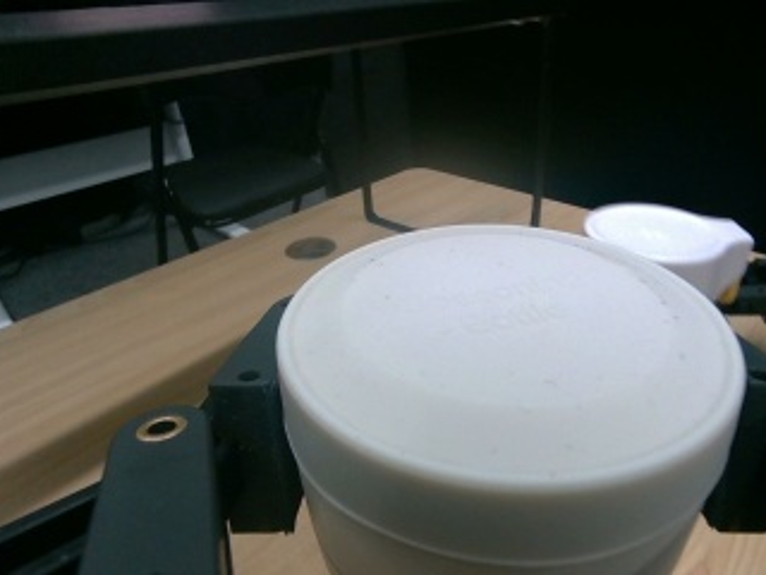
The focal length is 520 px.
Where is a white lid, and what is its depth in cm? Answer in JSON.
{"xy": [501, 348], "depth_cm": 7.1}
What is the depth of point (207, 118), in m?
2.014
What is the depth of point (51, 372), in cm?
33.2
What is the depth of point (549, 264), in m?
0.089
